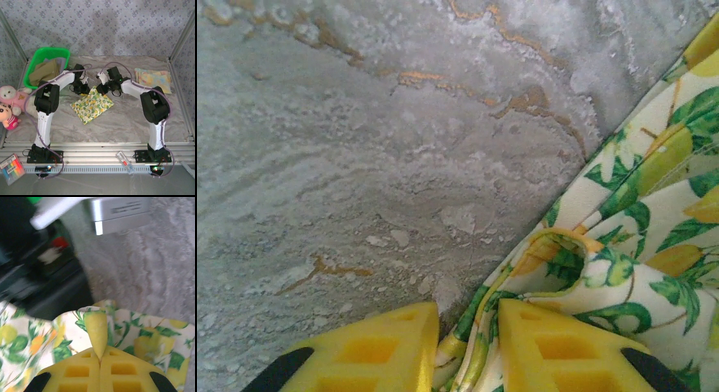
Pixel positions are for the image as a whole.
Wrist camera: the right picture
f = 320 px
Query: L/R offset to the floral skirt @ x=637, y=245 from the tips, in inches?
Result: right: 2.0in
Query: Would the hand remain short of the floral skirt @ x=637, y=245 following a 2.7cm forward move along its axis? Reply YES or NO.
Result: NO
